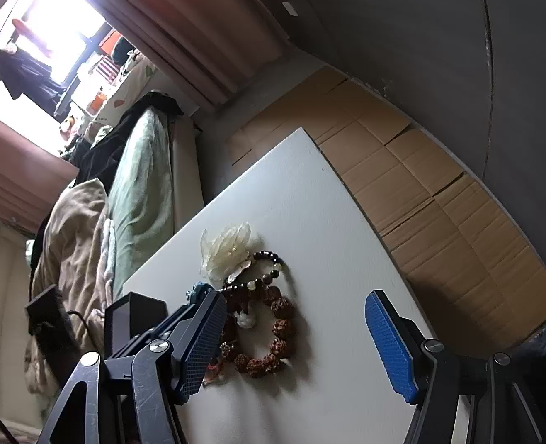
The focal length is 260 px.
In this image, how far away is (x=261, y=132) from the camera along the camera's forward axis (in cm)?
116.9

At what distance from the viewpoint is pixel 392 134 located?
2.423ft

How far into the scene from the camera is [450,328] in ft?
1.439

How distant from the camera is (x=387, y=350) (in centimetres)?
8.2

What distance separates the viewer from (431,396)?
4.7cm

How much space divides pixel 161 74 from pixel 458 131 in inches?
61.88

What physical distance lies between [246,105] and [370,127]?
0.844 metres

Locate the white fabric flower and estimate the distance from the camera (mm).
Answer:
(228,251), 262 mm

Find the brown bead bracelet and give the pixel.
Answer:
(273,338)

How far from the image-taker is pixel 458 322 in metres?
0.433

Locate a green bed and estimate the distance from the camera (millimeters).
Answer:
(140, 176), 743 millimeters

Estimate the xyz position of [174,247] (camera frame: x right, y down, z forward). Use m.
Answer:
(-0.151, 0.038, 0.371)

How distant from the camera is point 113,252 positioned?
0.546m

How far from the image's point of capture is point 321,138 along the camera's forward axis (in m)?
0.922

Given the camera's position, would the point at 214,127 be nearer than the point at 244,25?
No

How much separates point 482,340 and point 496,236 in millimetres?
251

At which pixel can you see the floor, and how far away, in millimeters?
[414, 202], 613 millimeters

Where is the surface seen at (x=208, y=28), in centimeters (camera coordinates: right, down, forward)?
(-38.3, -108.0, 109.4)

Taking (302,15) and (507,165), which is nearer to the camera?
(507,165)

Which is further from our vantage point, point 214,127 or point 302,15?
point 214,127

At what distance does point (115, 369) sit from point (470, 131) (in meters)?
0.686
